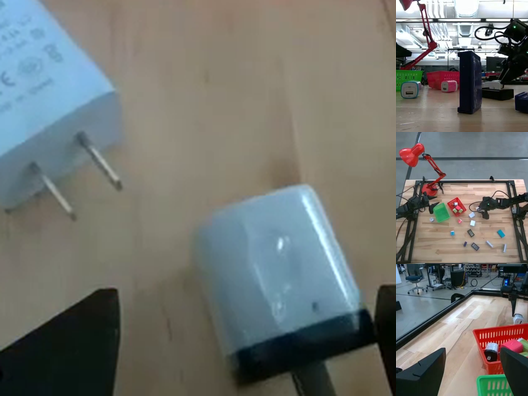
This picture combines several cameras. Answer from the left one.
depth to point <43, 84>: 123 mm.
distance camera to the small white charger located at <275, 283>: 109 mm.
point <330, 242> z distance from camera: 110 mm.
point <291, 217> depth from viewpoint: 113 mm.
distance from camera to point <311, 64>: 157 mm.
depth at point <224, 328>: 113 mm.
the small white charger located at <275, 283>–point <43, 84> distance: 67 mm.
